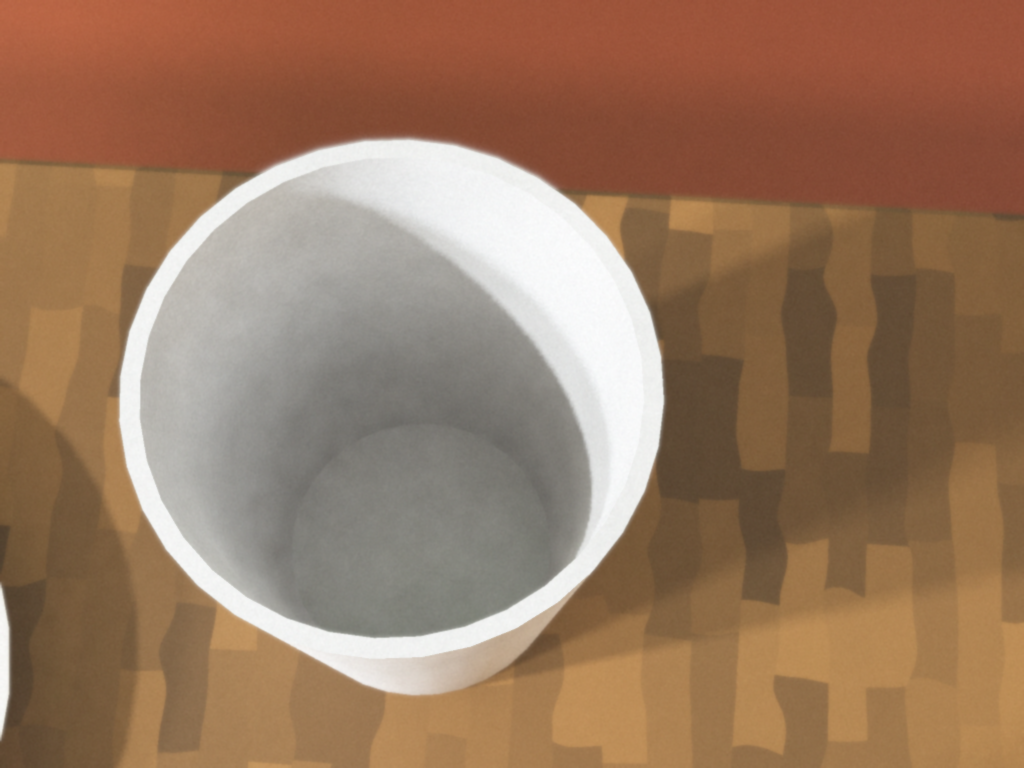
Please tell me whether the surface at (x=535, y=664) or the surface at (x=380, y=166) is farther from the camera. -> the surface at (x=535, y=664)
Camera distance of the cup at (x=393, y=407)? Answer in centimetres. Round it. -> about 41 cm
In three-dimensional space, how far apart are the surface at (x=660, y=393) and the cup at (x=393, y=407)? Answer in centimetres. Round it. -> about 11 cm
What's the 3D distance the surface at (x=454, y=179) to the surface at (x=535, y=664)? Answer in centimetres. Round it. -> about 12 cm
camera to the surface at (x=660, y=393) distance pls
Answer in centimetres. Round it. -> about 31 cm
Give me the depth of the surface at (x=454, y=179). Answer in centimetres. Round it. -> about 33 cm
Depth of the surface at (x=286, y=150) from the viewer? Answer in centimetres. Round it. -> about 116 cm
